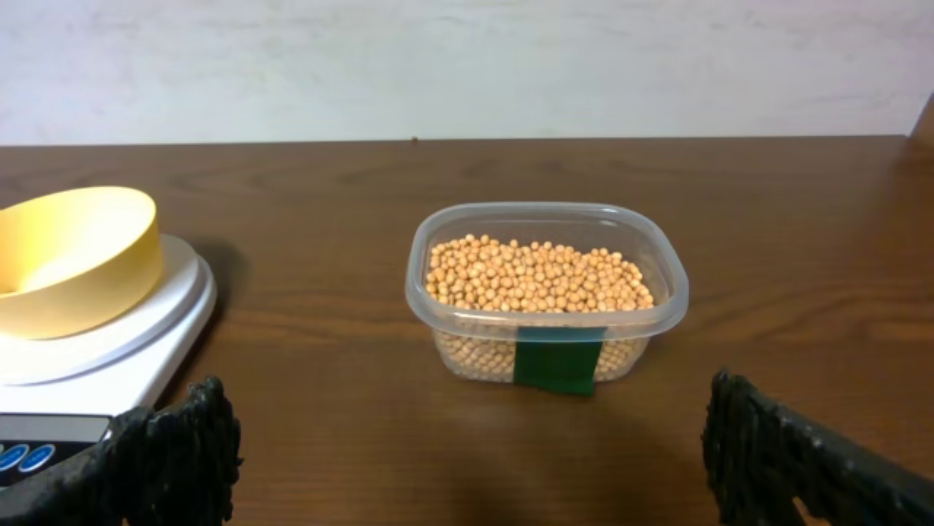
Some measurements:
Which vertical edge of the picture, right or left, is nearest to the scale seen at (98, 371)? left
Stitching this image onto the left end of a panorama, would the scale seen at (98, 371) sit nearer the stitch line than the far edge? no
